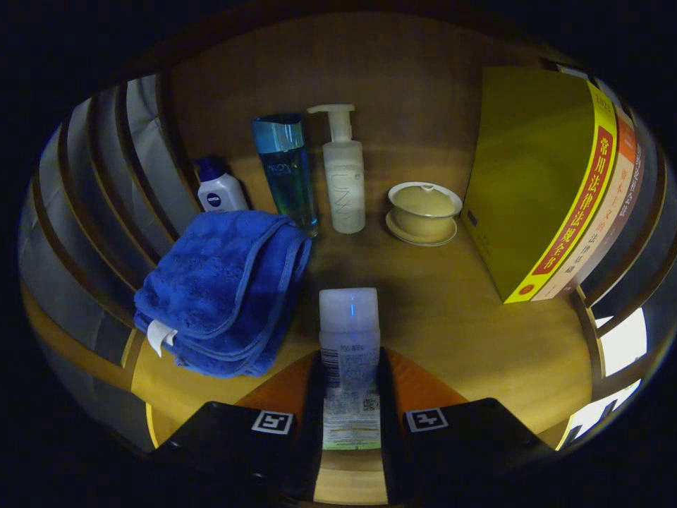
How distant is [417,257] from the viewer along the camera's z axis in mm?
257

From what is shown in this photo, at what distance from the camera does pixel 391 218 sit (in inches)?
10.94

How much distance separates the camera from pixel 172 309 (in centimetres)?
15.8

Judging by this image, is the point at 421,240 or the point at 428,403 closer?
the point at 428,403

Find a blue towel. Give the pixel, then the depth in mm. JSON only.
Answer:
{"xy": [223, 289], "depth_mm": 160}

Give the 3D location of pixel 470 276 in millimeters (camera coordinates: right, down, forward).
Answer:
(146, 28, 227)

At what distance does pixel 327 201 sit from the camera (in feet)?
1.028

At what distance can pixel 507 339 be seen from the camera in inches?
6.46

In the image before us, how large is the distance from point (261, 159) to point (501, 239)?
268 millimetres

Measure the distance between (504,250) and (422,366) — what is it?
0.515 ft

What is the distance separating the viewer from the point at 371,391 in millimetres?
102

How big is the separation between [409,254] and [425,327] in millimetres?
103

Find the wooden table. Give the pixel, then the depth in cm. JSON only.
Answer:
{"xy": [459, 324], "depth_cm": 18.8}

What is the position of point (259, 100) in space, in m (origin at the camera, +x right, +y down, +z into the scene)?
(-0.097, -0.211, 0.205)

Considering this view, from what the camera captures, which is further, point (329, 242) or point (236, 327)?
point (329, 242)

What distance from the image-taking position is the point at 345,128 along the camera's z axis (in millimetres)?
207

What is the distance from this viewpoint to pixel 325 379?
4.25 inches

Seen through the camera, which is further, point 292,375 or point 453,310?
point 453,310

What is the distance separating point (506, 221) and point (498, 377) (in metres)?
0.175
